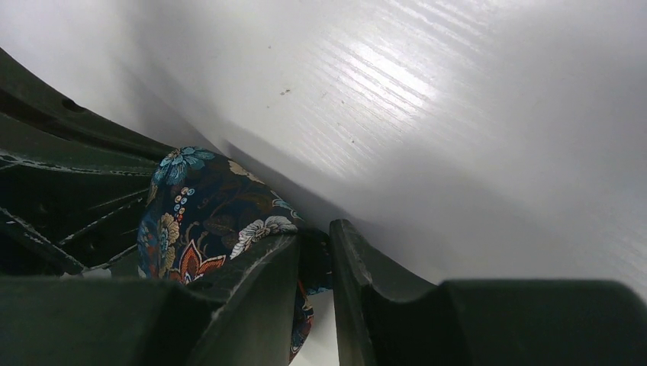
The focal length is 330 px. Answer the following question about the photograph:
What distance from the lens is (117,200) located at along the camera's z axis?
149 millimetres

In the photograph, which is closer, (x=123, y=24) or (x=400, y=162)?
(x=400, y=162)

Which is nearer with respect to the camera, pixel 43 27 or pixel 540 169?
pixel 540 169

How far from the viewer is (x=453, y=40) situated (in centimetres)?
10.1

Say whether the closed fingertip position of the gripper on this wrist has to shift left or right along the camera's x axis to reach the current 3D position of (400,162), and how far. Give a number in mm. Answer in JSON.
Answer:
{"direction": "right", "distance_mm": 33}

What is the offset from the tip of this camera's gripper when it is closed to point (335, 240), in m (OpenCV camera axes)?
(0.008, 0.003, -0.029)

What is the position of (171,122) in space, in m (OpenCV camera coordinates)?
(-0.090, -0.036, 0.198)

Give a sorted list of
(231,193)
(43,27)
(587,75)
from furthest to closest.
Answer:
(43,27) > (231,193) > (587,75)

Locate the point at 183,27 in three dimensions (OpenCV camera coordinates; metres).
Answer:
(-0.068, -0.077, 0.163)

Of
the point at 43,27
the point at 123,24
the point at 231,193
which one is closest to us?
the point at 231,193

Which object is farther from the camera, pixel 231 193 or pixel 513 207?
pixel 231 193

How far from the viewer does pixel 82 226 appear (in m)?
0.15

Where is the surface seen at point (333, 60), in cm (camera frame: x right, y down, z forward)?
(0.5, -4.6, 12.5)

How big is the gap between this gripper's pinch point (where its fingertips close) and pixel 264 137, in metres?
0.05

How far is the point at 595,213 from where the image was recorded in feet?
0.32

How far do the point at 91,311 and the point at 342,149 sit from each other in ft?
0.37

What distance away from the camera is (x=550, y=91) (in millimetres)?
92

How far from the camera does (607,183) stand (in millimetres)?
92

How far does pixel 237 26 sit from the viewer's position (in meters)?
0.14

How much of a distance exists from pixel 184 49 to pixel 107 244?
0.341 ft

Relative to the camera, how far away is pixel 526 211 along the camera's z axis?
0.351ft

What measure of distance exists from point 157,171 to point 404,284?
0.12 metres

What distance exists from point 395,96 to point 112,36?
0.18 meters

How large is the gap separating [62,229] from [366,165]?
0.13 meters

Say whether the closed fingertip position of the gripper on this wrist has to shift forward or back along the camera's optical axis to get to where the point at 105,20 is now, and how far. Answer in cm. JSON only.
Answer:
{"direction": "forward", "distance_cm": 4.8}

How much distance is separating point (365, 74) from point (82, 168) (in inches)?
4.80

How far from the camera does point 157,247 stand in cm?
13.2
